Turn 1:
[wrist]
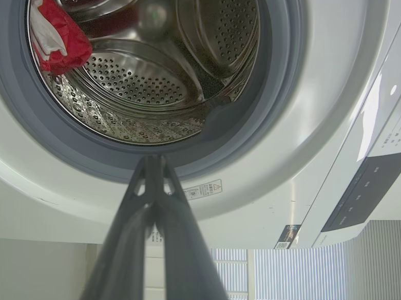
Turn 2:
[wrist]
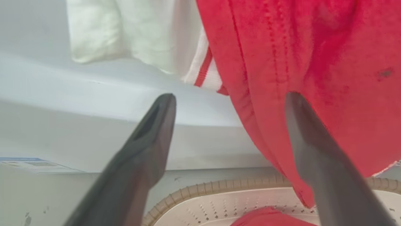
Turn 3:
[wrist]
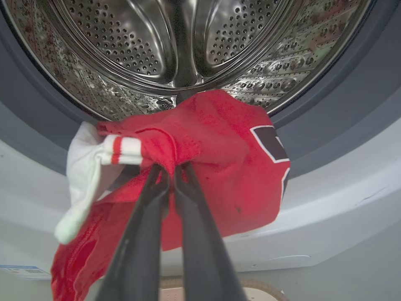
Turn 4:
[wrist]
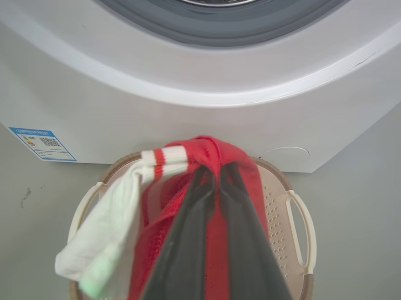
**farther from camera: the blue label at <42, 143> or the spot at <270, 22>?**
The blue label at <42, 143>

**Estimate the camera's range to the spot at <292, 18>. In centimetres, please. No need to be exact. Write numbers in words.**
Twenty-one centimetres

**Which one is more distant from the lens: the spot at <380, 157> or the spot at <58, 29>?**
The spot at <380, 157>

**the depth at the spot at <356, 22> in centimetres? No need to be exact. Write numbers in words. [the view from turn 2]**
Eleven centimetres

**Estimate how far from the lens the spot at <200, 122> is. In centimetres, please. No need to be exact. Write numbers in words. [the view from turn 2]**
Twenty-two centimetres

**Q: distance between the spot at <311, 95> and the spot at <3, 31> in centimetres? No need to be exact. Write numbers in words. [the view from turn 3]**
Twenty-nine centimetres

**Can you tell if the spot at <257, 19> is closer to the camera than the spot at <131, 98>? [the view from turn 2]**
Yes

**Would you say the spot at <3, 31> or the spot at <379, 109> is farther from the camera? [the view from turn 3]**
The spot at <379, 109>

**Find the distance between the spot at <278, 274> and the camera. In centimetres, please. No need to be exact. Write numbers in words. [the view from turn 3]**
Forty-seven centimetres

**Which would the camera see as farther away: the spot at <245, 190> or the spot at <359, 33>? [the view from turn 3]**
The spot at <359, 33>

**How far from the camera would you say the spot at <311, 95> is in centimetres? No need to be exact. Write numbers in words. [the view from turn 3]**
Twenty-four centimetres

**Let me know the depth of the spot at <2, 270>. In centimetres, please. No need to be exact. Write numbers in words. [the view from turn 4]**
Thirty-eight centimetres

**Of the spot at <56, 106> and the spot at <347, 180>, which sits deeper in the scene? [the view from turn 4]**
The spot at <347, 180>

